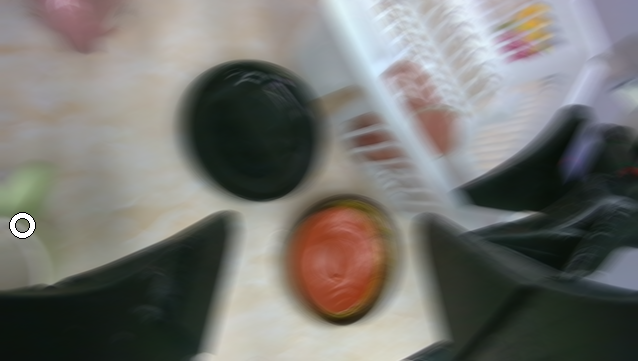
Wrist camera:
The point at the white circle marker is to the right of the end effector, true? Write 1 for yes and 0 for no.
0
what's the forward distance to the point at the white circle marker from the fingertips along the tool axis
The fingertips would draw level with the point at the white circle marker after a forward move of 3.0 centimetres.
